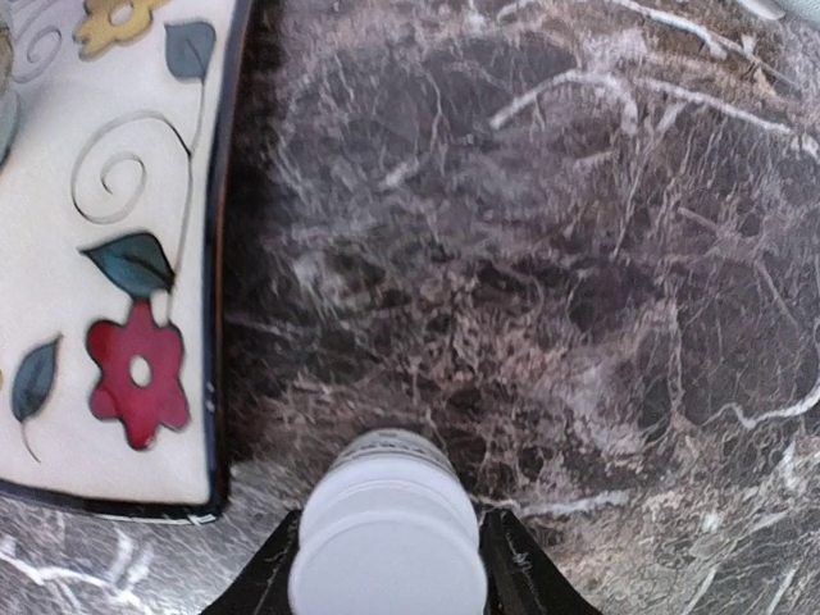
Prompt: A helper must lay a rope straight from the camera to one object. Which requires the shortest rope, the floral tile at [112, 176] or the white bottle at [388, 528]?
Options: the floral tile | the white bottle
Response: the white bottle

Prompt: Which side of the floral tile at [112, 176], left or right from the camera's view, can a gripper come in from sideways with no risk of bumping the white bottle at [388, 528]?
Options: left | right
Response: left

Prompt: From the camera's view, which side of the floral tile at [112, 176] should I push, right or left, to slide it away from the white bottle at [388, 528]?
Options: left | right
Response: right

